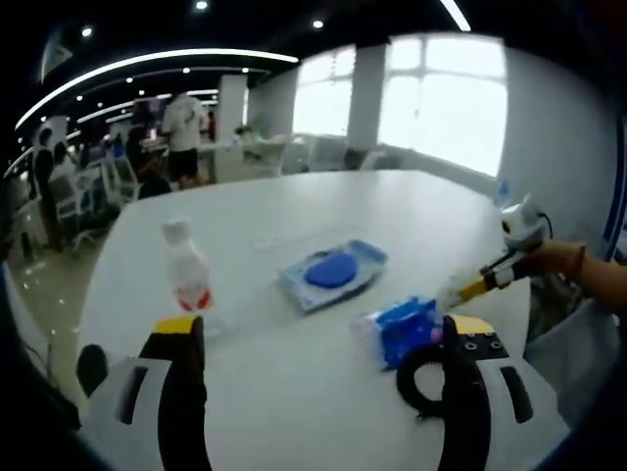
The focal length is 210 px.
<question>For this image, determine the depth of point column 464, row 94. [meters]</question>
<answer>Its depth is about 1.55 meters.</answer>
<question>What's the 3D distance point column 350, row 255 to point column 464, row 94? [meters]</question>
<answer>My estimate is 2.48 meters.</answer>
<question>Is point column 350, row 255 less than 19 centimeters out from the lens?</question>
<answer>No.</answer>
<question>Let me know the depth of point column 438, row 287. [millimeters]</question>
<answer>378 millimeters.</answer>
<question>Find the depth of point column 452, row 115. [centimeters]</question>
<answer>That's 179 centimeters.</answer>
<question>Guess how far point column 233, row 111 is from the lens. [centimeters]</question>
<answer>451 centimeters or so.</answer>
